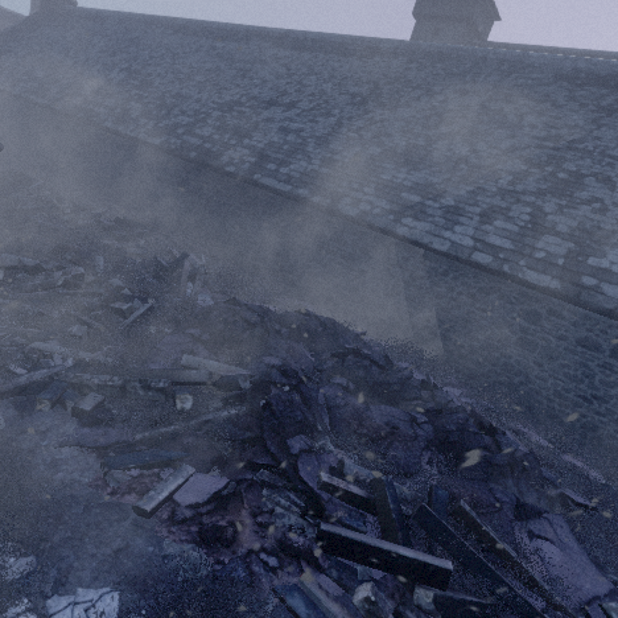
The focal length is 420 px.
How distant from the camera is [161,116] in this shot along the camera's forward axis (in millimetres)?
17341

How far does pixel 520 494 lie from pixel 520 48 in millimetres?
28201

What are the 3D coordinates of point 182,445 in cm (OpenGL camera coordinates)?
(-164, -177, -529)

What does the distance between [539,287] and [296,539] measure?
774 centimetres

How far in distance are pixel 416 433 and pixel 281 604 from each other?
3.52 meters

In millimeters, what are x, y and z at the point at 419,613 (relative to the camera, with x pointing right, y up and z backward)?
(1099, -3076, -4240)

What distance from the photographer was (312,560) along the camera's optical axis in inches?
171

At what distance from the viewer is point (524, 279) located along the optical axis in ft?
31.4

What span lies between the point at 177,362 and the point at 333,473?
3099 millimetres

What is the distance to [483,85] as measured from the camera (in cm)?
1441

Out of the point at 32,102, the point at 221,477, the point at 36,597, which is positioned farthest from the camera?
the point at 32,102

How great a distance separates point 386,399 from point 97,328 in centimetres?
520

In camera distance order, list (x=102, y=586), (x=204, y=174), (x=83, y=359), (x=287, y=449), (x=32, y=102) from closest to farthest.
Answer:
(x=102, y=586)
(x=287, y=449)
(x=83, y=359)
(x=204, y=174)
(x=32, y=102)

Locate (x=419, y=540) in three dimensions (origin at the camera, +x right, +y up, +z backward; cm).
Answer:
(128, -273, -497)

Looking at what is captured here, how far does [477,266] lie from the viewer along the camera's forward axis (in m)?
10.1

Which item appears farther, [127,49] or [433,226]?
[127,49]

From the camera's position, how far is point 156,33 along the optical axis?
77.0 ft

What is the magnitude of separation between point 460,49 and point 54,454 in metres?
17.9

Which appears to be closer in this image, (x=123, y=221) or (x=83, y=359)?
(x=83, y=359)

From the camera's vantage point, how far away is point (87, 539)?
391cm

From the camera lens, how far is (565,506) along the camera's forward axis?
631cm

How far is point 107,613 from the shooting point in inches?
133

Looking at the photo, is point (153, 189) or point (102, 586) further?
point (153, 189)
